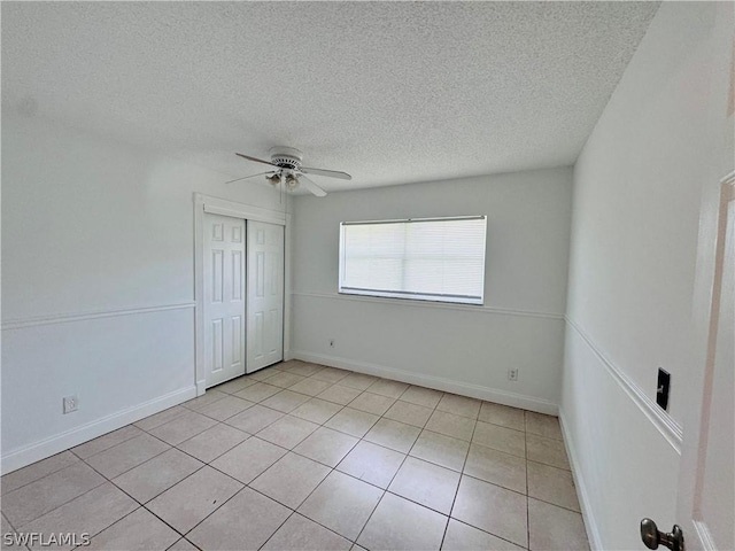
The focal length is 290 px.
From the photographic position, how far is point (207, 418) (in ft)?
8.59

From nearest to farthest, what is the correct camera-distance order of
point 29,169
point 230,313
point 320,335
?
point 29,169, point 230,313, point 320,335

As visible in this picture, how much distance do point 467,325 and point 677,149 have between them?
245 cm

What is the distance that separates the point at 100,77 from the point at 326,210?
99.4 inches

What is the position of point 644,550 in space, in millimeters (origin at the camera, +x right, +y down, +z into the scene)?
(883, 876, 937)

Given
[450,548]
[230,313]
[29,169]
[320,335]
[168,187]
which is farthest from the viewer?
[320,335]

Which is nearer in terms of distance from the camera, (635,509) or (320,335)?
(635,509)

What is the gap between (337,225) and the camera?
3.84 metres

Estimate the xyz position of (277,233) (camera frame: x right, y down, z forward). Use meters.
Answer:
(-1.20, -0.56, 3.92)

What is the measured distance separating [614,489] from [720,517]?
3.30ft

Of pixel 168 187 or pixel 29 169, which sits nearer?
pixel 29 169

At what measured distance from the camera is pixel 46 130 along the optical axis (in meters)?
2.00

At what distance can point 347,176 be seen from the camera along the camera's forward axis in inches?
84.4

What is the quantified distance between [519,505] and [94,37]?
10.4 feet

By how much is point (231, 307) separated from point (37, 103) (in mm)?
2185

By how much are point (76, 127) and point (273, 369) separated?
3.00 m

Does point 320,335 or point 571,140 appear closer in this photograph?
point 571,140

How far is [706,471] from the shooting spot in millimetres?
541

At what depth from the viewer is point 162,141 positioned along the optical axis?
234 cm

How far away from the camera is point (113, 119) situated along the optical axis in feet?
6.48

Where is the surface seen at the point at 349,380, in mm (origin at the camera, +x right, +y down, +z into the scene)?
(-213, 1258, 3520)

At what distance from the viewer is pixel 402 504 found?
1.73 metres

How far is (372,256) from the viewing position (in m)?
3.70
